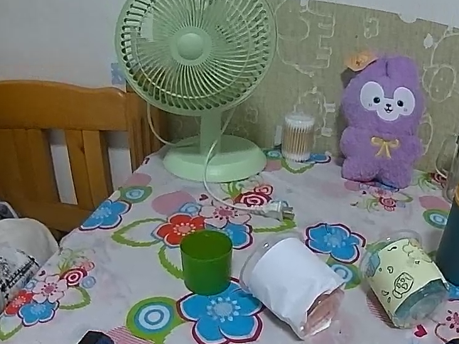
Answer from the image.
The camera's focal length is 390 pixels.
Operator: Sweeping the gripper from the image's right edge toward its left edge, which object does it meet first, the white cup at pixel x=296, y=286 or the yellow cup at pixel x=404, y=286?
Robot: The yellow cup.
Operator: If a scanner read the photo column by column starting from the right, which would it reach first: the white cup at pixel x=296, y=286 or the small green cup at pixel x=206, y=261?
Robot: The white cup.
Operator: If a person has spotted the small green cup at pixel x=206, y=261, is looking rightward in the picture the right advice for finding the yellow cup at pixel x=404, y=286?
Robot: Yes.
